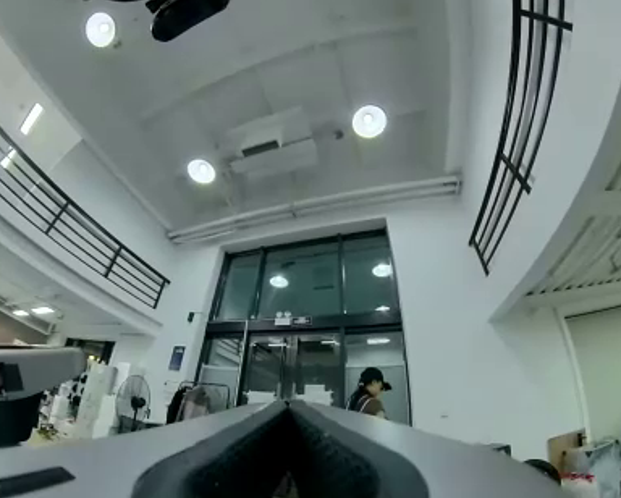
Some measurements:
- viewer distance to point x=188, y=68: 374 cm
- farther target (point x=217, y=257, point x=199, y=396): point x=217, y=257
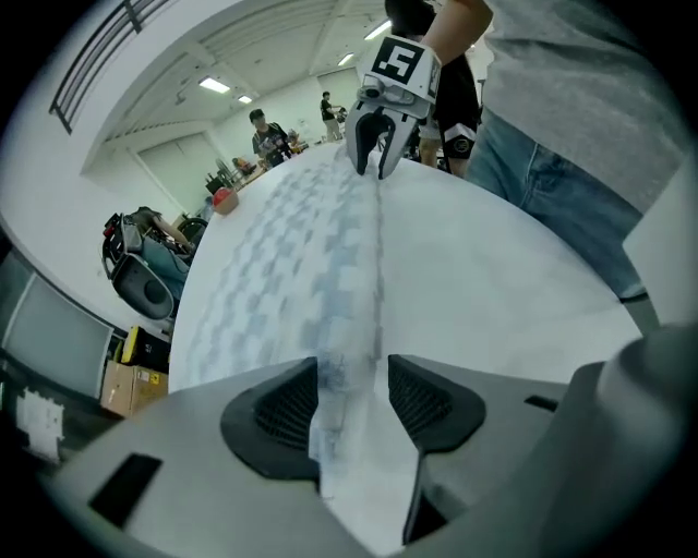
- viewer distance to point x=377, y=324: 13 cm
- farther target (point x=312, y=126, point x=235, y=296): point x=312, y=126
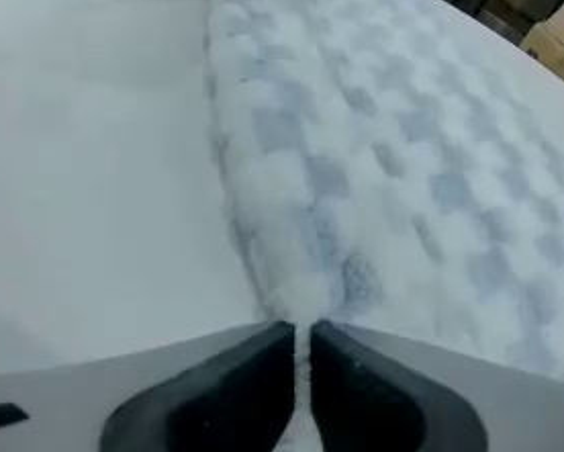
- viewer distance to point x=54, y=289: 12 cm
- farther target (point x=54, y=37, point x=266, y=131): point x=54, y=37
